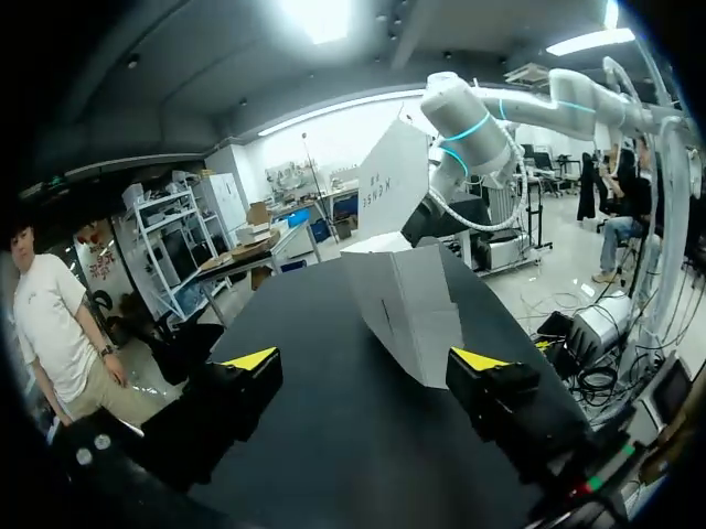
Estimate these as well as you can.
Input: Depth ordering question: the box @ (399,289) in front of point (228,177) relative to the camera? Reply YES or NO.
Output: YES
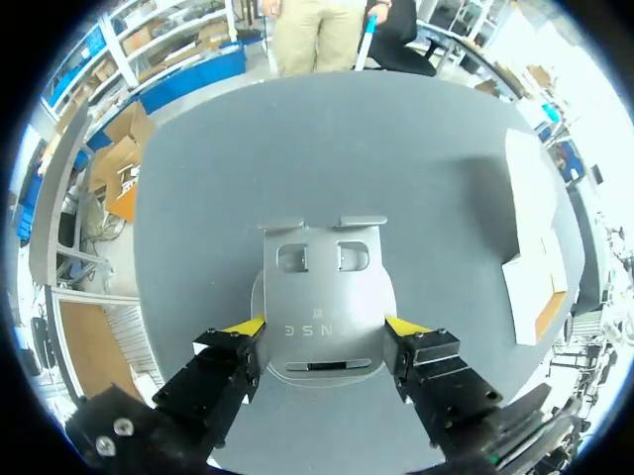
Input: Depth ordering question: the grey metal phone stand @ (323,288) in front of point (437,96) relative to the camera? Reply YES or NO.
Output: YES
